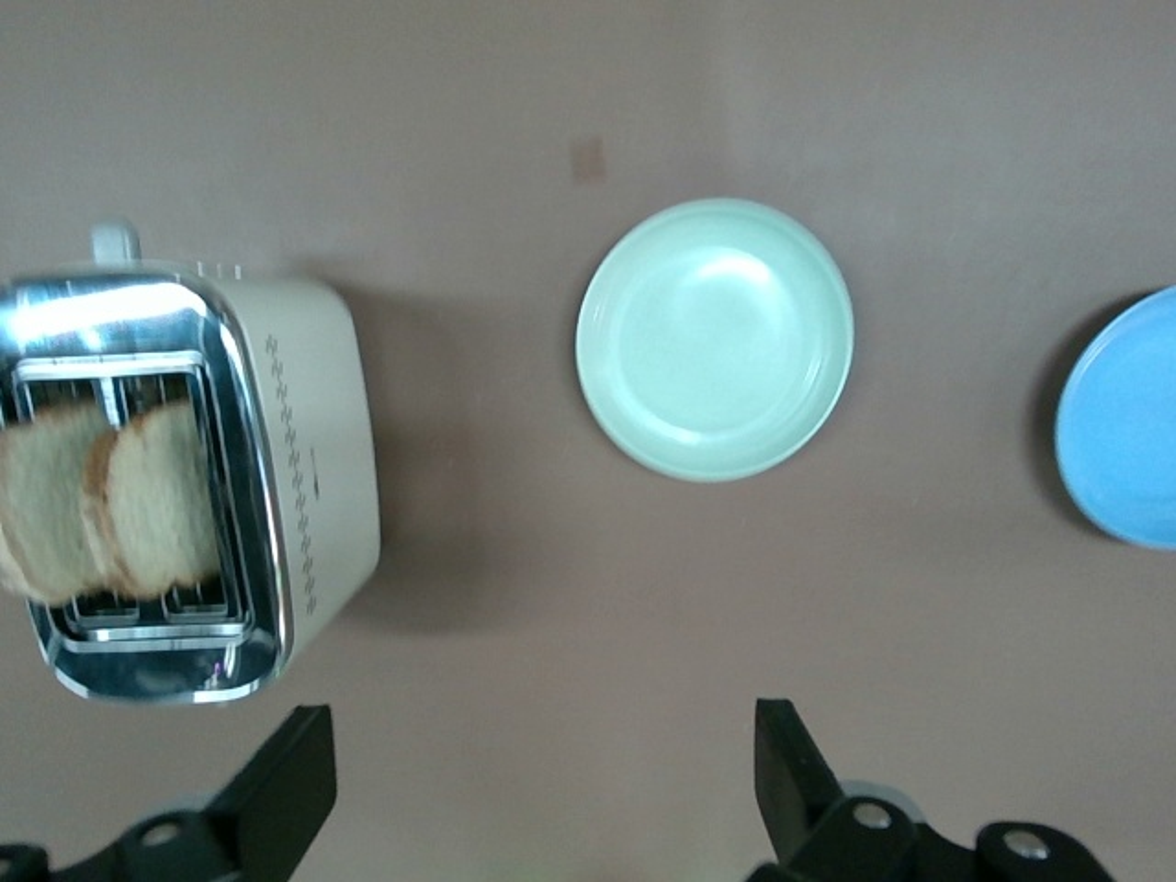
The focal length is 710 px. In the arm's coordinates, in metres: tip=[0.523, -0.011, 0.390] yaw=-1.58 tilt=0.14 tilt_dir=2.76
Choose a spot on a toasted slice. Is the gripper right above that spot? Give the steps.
Toasted slice: at (46, 561)
Spot straight below the gripper: (604, 423)
Error right in the picture ≈ -0.285 m
Error up in the picture ≈ -0.035 m
Picture right, in the arm's axes = (cos(yaw), sin(yaw)) = (cos(-1.58), sin(-1.58)) = (-0.009, -1.000)
Picture up, in the arm's axes = (-sin(yaw), cos(yaw)) = (1.000, -0.009)
Move = error right * picture right + error up * picture up = -0.285 * (-0.009, -1.000) + (-0.035) * (1.000, -0.009) = (-0.032, 0.285) m
Target = tip + move = (0.523, -0.011) + (-0.032, 0.285) = (0.491, 0.274) m
Length of the move = sqrt((-0.032)^2 + 0.285^2) = 0.287 m
Lined up (within 0.02 m)? 0.287 >= 0.02, so no
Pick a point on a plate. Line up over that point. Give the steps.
Plate: at (717, 316)
Spot straight below the gripper: (604, 423)
Error right in the picture ≈ 0.084 m
Error up in the picture ≈ 0.076 m
Picture right, in the arm's axes = (cos(yaw), sin(yaw)) = (cos(-1.58), sin(-1.58)) = (-0.009, -1.000)
Picture up, in the arm's axes = (-sin(yaw), cos(yaw)) = (1.000, -0.009)
Move = error right * picture right + error up * picture up = 0.084 * (-0.009, -1.000) + 0.076 * (1.000, -0.009) = (0.075, -0.085) m
Target = tip + move = (0.523, -0.011) + (0.075, -0.085) = (0.598, -0.096) m
Length of the move = sqrt(0.075^2 + (-0.085)^2) = 0.113 m
Lined up already (within 0.02 m)? 0.113 >= 0.02, so no
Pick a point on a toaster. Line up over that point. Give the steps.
Toaster: at (124, 331)
Spot straight below the gripper: (604, 423)
Error right in the picture ≈ -0.244 m
Error up in the picture ≈ 0.082 m
Picture right, in the arm's axes = (cos(yaw), sin(yaw)) = (cos(-1.58), sin(-1.58)) = (-0.009, -1.000)
Picture up, in the arm's axes = (-sin(yaw), cos(yaw)) = (1.000, -0.009)
Move = error right * picture right + error up * picture up = -0.244 * (-0.009, -1.000) + 0.082 * (1.000, -0.009) = (0.084, 0.243) m
Target = tip + move = (0.523, -0.011) + (0.084, 0.243) = (0.607, 0.232) m
Length of the move = sqrt(0.084^2 + 0.243^2) = 0.257 m
Lined up already (within 0.02 m)? 0.257 >= 0.02, so no
